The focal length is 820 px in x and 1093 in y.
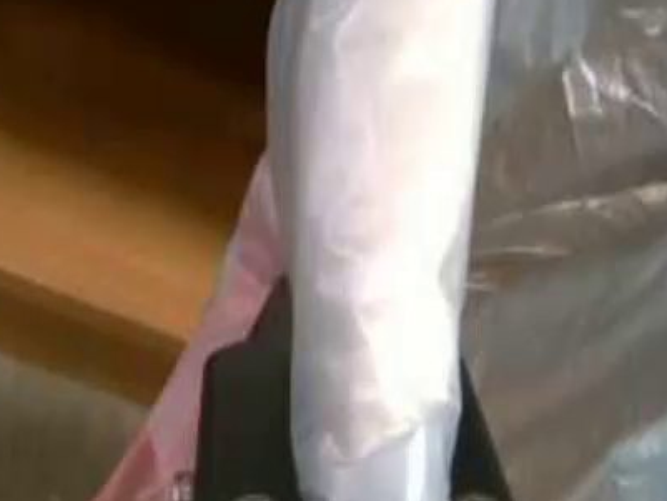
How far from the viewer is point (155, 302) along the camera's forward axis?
1.430ft

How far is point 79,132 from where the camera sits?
1.547ft

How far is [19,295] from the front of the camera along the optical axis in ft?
1.328

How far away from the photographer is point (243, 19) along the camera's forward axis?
0.612 m

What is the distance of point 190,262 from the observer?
46.2cm

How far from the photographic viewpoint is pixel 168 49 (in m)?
0.551

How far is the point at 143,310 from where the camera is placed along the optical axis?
16.90 inches
